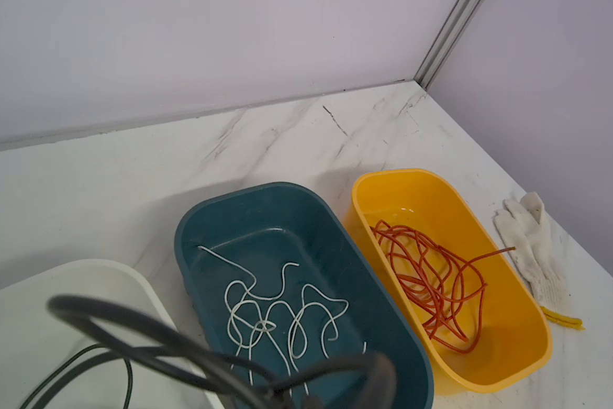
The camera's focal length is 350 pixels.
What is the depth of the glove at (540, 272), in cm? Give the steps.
Actual span ≈ 20.1 cm
Edges: (513, 199), (561, 325)
Apparent span = √((561 − 513)² + (325 − 199)²) = 135 px
Depth = focal length × actual span / apparent span = 350 × 20.1 / 135 = 52.1 cm
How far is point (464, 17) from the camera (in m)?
0.692
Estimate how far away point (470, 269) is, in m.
0.444
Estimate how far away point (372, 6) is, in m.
0.572
